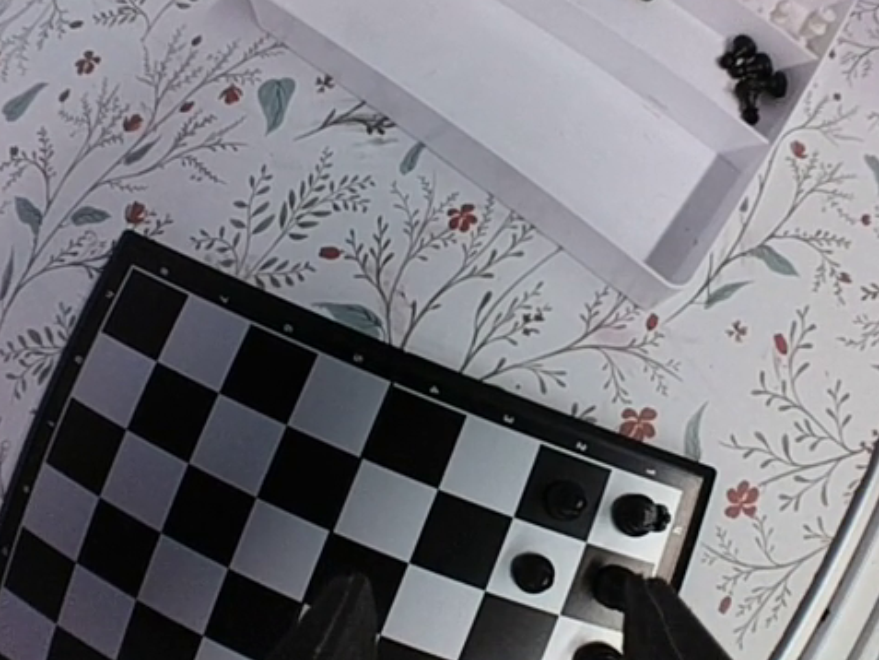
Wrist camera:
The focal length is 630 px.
What's the along-axis gap between the gripper tips and the board near (234, 452) (centimetres)? Reply in plain English.

Roughly 11.5 cm.

distance left right from fingers to the white compartmented tray near (579, 98) (centimetres)? Reply in plain English.

From here, 4.1 cm to the right.

Looking down the gripper's axis, how far ahead of the tips is the white compartmented tray near (579, 98) (centimetres)? Reply in plain English.

I'd say 26.2 cm.

How big is the sideways gap from the hand to the board near (234, 452), and which way (centimetres)? Reply in plain English.

Should be 10.5 cm to the left.

